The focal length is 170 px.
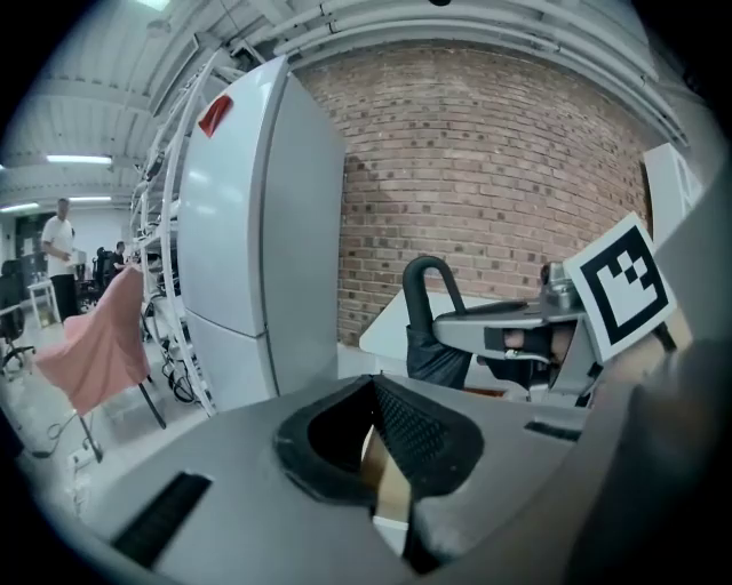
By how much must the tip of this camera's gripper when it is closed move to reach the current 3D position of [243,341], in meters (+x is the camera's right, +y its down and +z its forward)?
(-0.363, 0.090, 0.311)

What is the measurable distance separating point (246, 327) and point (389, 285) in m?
0.672

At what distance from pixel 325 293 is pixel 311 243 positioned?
9.65 inches

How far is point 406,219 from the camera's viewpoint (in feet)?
2.645

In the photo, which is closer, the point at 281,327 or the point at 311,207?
the point at 281,327

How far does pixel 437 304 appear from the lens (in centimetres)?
66.2

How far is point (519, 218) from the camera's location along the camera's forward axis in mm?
635

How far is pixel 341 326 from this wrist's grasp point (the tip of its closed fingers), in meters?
0.951

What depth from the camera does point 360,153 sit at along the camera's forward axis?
31.32 inches

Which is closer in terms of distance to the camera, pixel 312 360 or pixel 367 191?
pixel 312 360

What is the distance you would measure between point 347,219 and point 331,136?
0.419 m

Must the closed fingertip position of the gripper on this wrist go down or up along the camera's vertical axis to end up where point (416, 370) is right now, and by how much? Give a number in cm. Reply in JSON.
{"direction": "down", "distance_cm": 3.7}

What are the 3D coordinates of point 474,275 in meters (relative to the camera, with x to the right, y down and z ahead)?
(0.518, -0.074, 0.760)

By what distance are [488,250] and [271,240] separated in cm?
89.5

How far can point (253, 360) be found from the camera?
428 millimetres

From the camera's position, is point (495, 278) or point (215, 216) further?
point (495, 278)

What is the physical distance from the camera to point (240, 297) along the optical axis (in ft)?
1.288

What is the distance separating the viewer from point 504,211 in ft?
2.144

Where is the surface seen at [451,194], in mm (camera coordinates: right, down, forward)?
(402, -463, 717)

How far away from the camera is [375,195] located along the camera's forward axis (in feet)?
2.706

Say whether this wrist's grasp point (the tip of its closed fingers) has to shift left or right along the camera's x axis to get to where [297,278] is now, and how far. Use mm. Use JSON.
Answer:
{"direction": "left", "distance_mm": 251}

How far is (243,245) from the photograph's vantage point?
357 mm

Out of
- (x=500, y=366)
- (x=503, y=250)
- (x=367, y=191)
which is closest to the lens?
(x=500, y=366)

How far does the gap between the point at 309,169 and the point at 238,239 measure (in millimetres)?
369

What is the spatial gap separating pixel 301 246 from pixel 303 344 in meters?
0.382

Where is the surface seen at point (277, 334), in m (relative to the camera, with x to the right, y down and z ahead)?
(-0.284, 0.137, 0.500)

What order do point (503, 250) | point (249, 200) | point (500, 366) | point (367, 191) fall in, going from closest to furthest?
point (500, 366) < point (249, 200) < point (503, 250) < point (367, 191)
